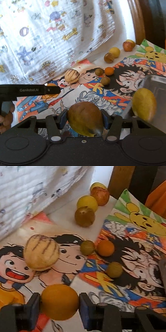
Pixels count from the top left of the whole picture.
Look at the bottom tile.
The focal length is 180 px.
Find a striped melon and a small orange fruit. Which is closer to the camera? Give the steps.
Striped melon: pixel (40, 252), depth ≈ 23.8 cm
Small orange fruit: pixel (59, 301), depth ≈ 13.0 cm
Depths: 13.0 < 23.8
Closer to the camera: small orange fruit
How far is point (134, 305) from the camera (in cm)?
24.1
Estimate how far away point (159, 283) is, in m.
0.297
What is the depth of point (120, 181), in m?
0.594
